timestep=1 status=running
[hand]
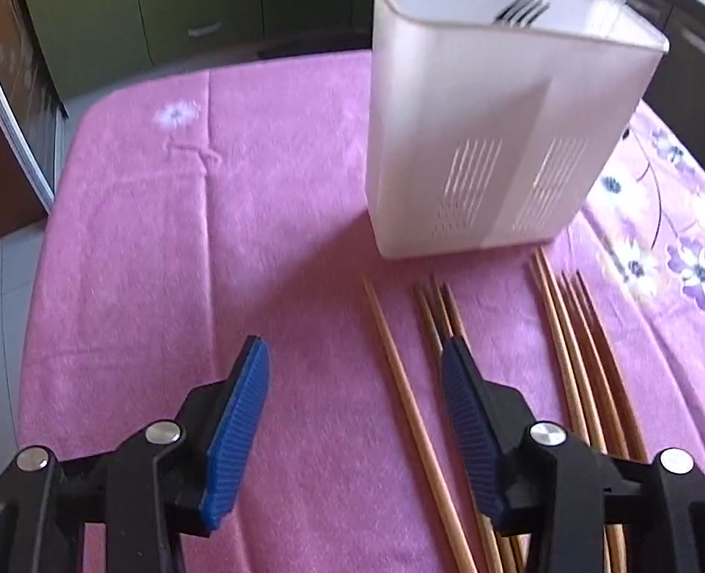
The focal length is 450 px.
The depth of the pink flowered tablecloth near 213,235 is 28.2 cm.
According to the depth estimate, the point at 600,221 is 30.2 cm from the camera.
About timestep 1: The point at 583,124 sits 19.4 cm from the camera.
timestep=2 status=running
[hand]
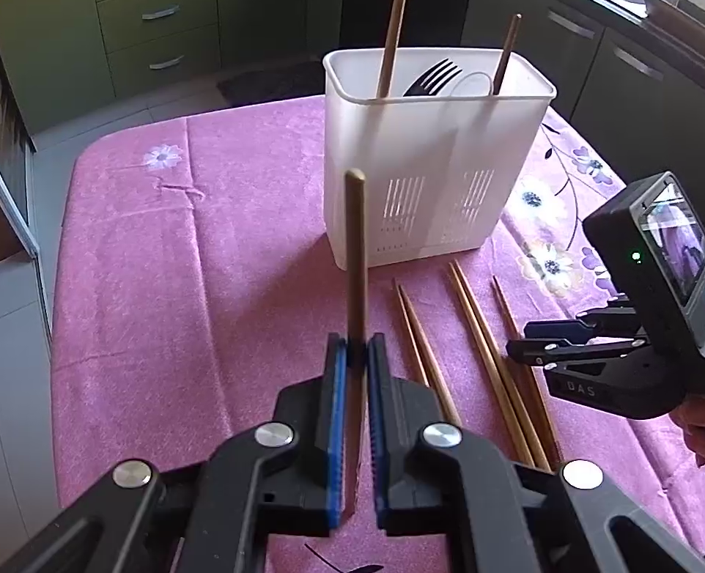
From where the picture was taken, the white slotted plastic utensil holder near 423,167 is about 27.5 cm away.
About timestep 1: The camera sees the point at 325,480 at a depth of 20.6 cm.
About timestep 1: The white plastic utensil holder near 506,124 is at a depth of 18.9 cm.
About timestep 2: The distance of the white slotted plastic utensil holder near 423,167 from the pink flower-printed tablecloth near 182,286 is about 20.2 cm.
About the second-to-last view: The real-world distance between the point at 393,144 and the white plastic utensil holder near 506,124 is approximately 5.4 cm.
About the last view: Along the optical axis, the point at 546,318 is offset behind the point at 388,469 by 26.3 cm.
